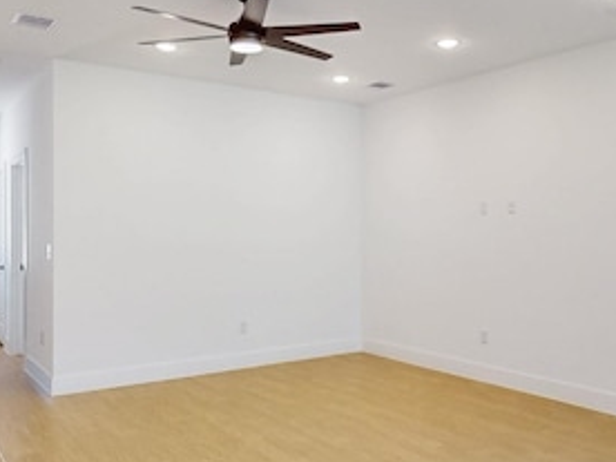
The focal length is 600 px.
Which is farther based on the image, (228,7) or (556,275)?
(556,275)

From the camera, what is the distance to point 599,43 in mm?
4981

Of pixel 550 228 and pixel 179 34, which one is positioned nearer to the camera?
pixel 179 34

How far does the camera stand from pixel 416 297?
640cm

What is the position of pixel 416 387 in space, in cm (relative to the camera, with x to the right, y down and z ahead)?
(93, 139, 548)

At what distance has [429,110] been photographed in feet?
20.8

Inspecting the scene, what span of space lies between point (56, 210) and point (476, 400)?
3845 millimetres

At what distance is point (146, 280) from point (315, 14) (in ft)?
9.13

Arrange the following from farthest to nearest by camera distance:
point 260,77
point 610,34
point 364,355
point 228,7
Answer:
point 364,355, point 260,77, point 610,34, point 228,7

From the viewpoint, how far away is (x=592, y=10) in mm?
4228

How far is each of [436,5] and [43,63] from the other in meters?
3.26

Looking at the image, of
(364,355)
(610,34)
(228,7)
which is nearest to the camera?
(228,7)

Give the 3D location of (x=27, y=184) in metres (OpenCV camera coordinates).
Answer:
(-2.80, -0.46, 5.64)

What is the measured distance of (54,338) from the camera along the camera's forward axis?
15.8ft

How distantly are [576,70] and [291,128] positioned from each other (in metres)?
2.70

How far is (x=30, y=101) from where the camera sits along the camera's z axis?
5.61 metres

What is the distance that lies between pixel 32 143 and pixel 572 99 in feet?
15.8

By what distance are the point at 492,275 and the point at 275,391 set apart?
7.37ft

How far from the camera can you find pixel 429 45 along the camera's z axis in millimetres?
4901

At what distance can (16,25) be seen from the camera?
403 centimetres

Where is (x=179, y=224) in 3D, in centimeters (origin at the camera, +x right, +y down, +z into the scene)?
(-125, -6, 560)

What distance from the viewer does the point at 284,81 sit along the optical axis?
584 cm

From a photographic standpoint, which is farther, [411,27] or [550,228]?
[550,228]
